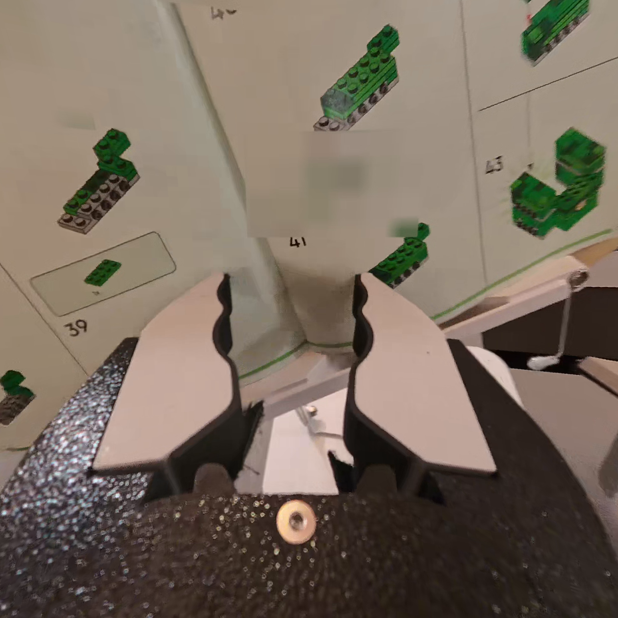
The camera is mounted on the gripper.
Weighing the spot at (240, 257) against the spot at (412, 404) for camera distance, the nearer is the spot at (412, 404).
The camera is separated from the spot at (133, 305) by 129mm.
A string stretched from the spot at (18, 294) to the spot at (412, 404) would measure 146mm.
